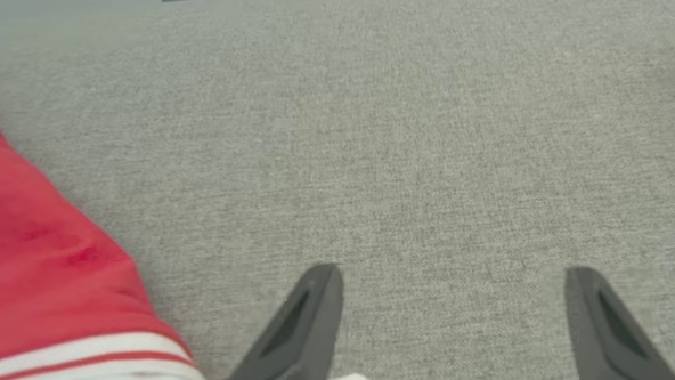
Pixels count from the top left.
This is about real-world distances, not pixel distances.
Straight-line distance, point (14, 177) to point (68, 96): 9.9 cm.
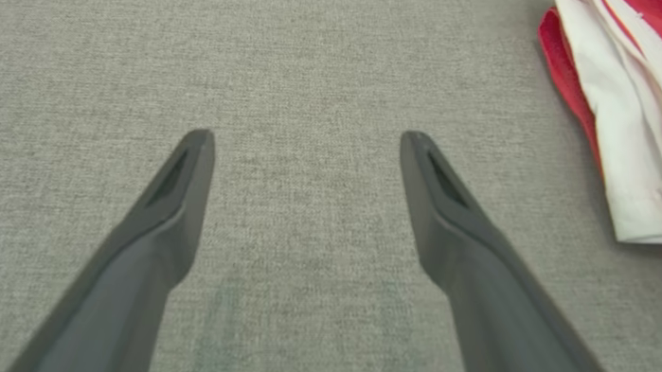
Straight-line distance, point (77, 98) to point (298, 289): 11.3 cm.
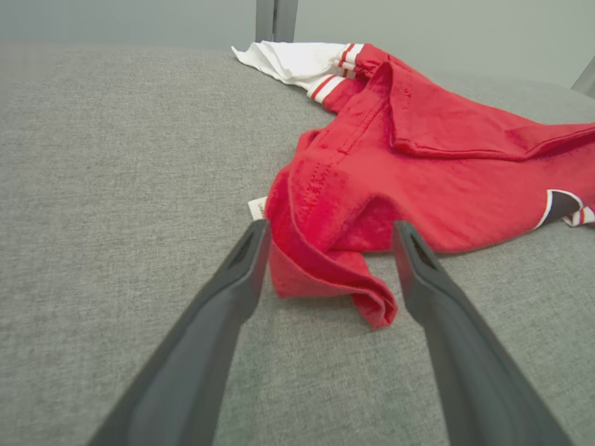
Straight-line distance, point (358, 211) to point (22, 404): 13.9 cm.
